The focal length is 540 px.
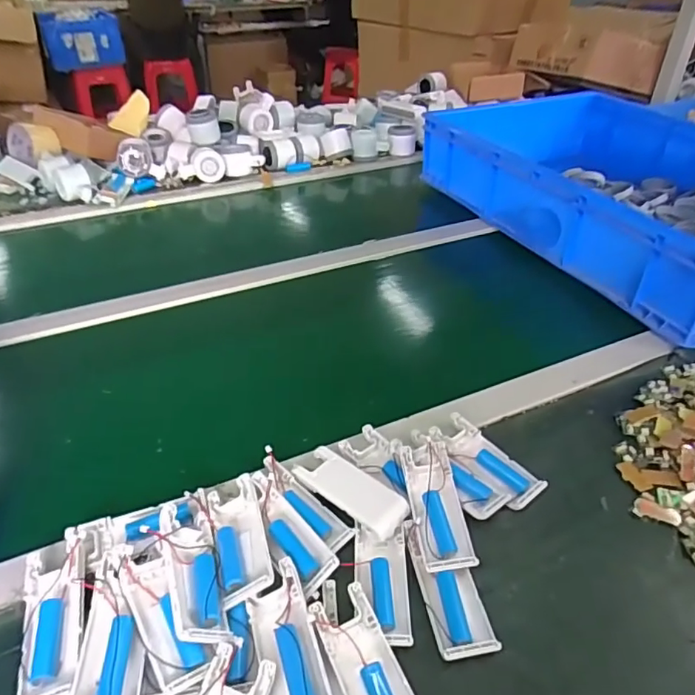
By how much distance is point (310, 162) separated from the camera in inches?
41.50

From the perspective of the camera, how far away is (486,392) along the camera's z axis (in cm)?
54.9

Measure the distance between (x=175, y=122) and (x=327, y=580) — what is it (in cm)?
95.4

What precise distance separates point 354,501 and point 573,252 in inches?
18.61

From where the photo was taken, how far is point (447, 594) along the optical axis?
38.4 cm

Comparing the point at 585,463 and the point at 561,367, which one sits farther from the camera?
the point at 561,367

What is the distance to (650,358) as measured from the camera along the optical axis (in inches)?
23.51

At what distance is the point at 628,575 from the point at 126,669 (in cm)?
35.5

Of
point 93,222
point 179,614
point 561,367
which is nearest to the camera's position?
point 179,614

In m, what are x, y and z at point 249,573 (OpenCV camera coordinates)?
(-0.069, 0.159, 0.379)

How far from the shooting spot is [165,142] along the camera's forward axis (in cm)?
105.0

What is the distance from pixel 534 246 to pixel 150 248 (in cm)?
69.0

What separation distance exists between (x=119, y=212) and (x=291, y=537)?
709 millimetres

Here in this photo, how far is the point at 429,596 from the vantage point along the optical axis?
38.9 centimetres

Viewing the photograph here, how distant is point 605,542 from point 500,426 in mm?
136

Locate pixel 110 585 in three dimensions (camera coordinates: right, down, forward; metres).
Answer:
(-0.161, 0.162, 0.366)

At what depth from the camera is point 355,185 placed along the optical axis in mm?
1119

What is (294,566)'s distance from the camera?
0.39 metres

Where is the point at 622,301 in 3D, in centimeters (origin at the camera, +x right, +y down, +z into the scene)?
(33.6, -5.6, 65.8)

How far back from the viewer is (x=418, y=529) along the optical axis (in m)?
0.42

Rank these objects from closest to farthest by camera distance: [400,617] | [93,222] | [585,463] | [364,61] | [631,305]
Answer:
[400,617] → [585,463] → [631,305] → [93,222] → [364,61]

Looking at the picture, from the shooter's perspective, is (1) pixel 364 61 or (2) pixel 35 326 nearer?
(2) pixel 35 326

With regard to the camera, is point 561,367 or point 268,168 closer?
point 561,367
